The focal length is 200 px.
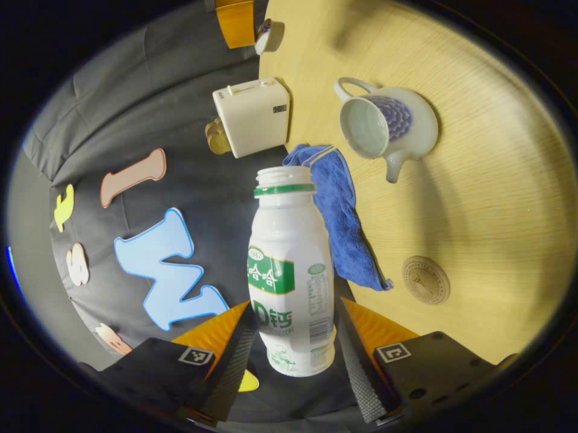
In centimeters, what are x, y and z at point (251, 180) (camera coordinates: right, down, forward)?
(-11.0, -11.9, 55.5)

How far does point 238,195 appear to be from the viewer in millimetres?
555

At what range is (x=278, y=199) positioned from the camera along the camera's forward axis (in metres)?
0.10

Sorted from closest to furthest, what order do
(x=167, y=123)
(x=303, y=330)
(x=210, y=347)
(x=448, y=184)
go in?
(x=210, y=347)
(x=303, y=330)
(x=448, y=184)
(x=167, y=123)

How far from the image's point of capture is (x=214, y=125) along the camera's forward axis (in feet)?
1.49

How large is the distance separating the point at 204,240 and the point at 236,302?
23.8 cm

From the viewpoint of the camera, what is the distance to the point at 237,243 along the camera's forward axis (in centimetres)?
56.8

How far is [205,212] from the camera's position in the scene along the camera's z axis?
0.55 metres

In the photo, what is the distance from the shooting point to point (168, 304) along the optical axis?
0.50 metres

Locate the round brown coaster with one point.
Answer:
[425,279]

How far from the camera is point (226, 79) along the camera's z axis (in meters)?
0.48

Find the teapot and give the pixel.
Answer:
(385,126)

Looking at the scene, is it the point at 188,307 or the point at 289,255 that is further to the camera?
the point at 188,307

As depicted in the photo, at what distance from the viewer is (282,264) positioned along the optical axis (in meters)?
0.09

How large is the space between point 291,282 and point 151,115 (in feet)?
2.43

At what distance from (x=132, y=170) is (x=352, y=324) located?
0.70 meters

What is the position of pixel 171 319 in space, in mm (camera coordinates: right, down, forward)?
(-404, 391, 482)

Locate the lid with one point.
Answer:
(267, 35)

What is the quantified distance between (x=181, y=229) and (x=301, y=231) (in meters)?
0.57

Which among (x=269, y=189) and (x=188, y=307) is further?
(x=188, y=307)

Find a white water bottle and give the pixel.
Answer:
[291,270]
